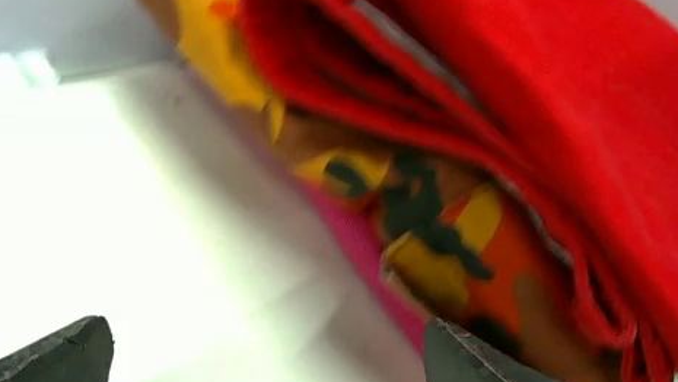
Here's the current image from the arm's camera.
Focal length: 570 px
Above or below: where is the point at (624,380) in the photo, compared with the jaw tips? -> In the photo, the point at (624,380) is below the jaw tips.
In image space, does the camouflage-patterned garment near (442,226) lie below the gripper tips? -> No.
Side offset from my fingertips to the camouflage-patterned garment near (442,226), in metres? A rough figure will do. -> 0.06 metres to the right or so.
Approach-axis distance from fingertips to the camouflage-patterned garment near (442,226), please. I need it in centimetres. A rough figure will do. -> About 6 centimetres, forward only.
